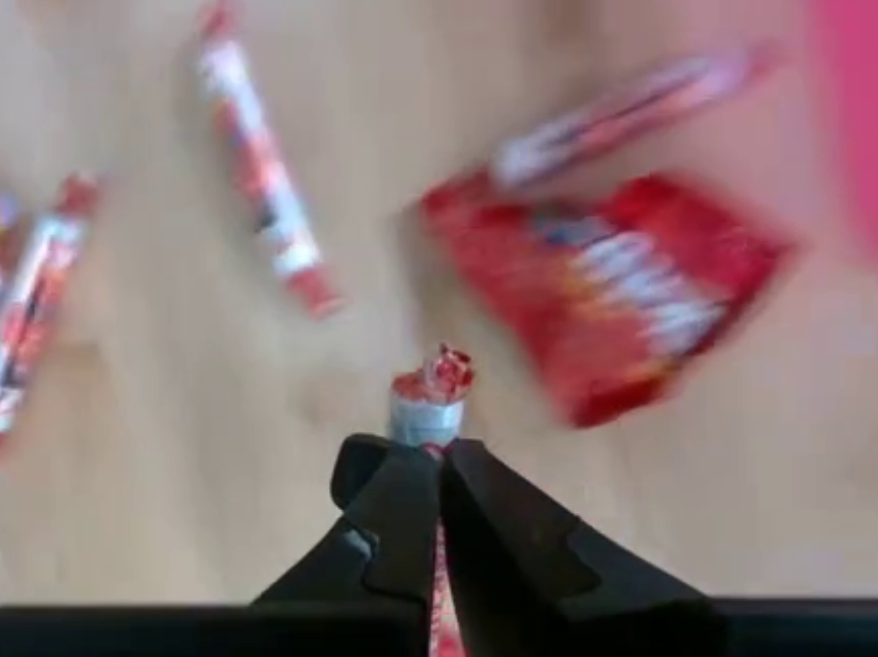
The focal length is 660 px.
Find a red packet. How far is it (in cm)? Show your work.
Location: (618, 279)
Edges: (505, 322), (694, 187)
Apparent size = sqrt((694 - 505)**2 + (322 - 187)**2) = 232 px
True size ~ 5.7 cm
Distance from the camera = focal length * true size / apparent size = 660 * 5.7 / 232 = 16.2 cm
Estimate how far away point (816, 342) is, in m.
0.177
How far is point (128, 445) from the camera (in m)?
0.189
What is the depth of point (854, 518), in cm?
17.8
